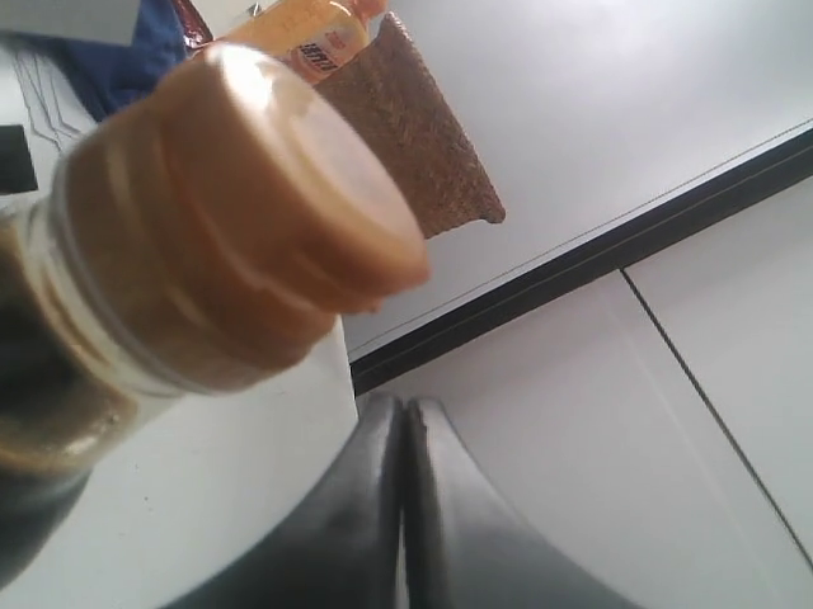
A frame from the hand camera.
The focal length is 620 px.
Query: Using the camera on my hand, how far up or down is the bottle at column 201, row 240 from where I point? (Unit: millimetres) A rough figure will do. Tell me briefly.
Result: 51 mm up.
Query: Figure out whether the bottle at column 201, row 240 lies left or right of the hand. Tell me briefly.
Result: Left, that's it.
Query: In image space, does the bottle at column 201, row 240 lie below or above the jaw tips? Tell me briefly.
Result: The bottle at column 201, row 240 appears above the jaw tips in the picture.
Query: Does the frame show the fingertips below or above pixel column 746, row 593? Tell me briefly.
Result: In the frame, the fingertips are above pixel column 746, row 593.
